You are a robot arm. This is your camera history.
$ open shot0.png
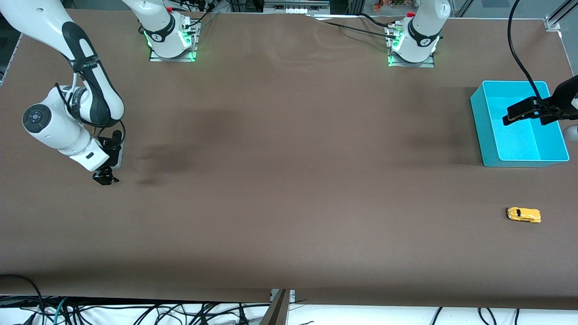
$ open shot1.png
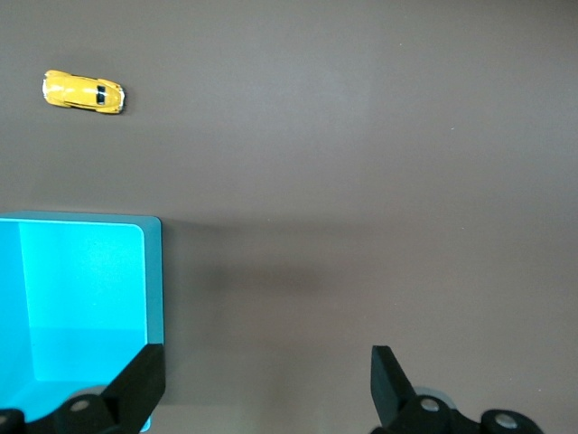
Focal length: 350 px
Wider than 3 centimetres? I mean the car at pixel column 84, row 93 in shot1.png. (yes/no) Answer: yes
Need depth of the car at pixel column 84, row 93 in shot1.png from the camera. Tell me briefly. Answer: Roughly 49.1 centimetres.
